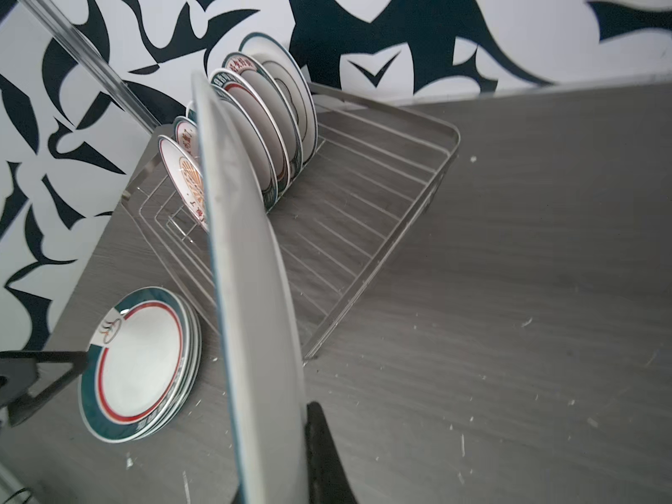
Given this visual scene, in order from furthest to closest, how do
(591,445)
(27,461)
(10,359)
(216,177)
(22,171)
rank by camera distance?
(22,171)
(27,461)
(591,445)
(10,359)
(216,177)

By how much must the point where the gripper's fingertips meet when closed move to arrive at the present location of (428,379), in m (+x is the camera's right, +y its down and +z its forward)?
(0.114, 0.081, 0.237)

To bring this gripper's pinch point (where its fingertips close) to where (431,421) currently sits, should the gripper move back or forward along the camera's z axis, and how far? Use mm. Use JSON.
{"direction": "forward", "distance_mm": 221}

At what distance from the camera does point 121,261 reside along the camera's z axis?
51.8 cm

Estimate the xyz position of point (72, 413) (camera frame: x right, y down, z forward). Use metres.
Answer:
(-0.445, 0.256, 0.411)

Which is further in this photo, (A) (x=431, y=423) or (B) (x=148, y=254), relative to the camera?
(B) (x=148, y=254)

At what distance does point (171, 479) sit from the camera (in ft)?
1.121

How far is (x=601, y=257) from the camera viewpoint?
1.131 ft

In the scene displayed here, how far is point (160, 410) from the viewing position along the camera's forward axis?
335 millimetres

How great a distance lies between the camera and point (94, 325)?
0.470m

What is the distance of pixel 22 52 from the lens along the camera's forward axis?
455 mm

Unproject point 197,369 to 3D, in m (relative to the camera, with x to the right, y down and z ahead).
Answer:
(-0.198, 0.156, 0.373)

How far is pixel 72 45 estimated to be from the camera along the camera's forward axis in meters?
0.520

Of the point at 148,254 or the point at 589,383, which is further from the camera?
the point at 148,254

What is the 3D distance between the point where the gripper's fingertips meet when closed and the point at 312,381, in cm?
28.1

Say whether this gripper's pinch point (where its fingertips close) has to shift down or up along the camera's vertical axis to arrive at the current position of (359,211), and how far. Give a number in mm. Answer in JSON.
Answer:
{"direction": "up", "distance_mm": 107}

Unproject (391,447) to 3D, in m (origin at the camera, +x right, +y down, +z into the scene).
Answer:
(0.056, 0.195, 0.312)

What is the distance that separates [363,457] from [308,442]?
0.292 meters

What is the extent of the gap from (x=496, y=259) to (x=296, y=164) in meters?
0.279

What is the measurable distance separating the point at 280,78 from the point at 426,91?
0.262 meters

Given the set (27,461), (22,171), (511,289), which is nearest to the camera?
(511,289)

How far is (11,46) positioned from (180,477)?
2.483ft

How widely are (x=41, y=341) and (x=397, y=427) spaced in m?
0.735

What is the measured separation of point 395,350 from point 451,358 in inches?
2.30

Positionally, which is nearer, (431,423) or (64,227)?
(431,423)

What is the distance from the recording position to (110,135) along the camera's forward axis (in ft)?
2.036

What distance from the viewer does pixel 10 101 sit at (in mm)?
445
